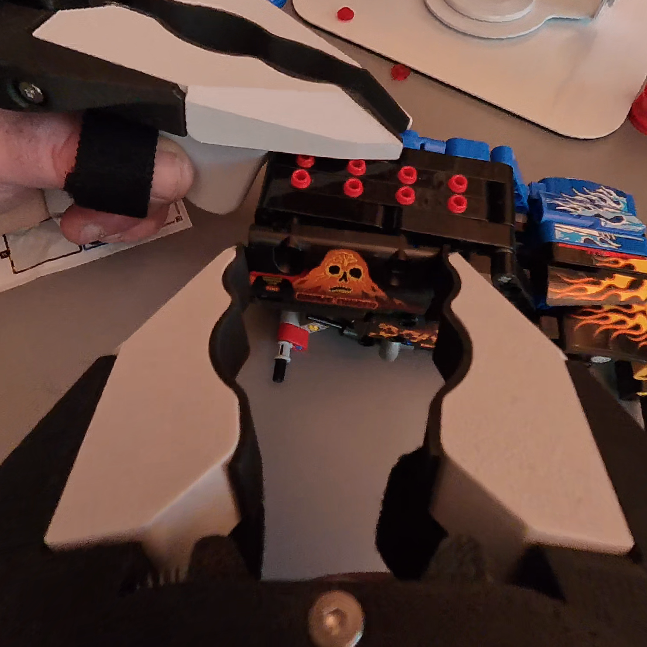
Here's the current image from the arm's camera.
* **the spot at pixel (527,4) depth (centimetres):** 28.5
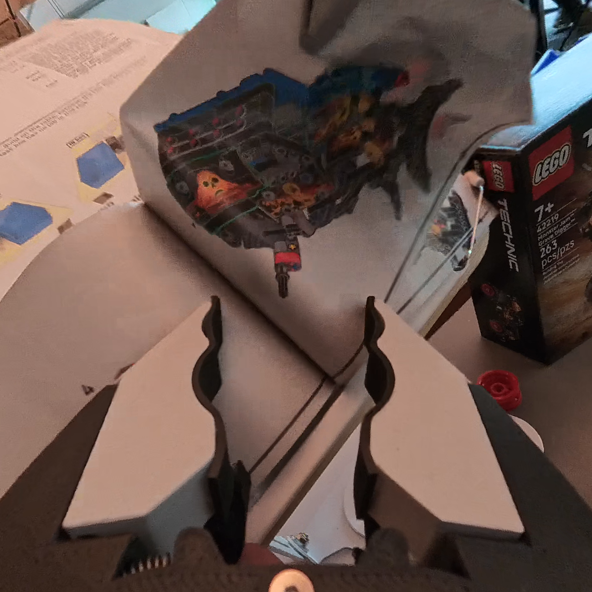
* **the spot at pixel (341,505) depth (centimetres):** 29.1
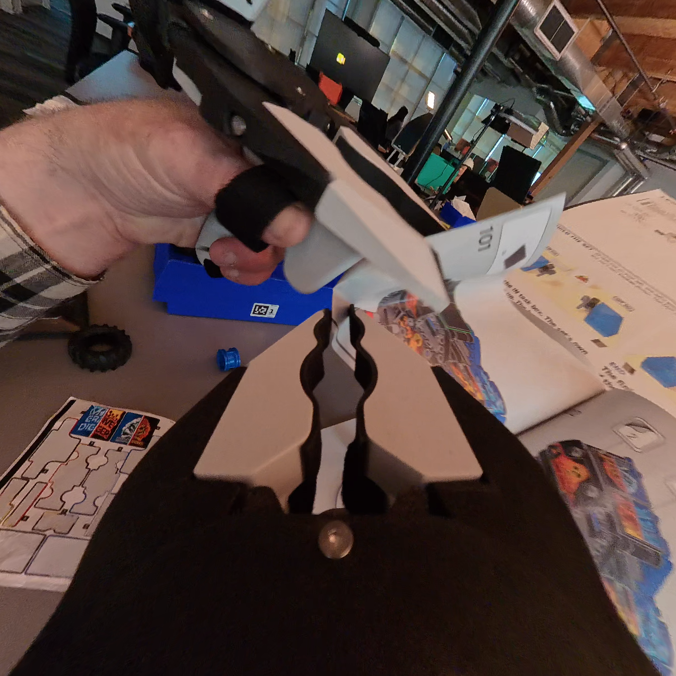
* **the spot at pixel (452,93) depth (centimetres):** 78.8
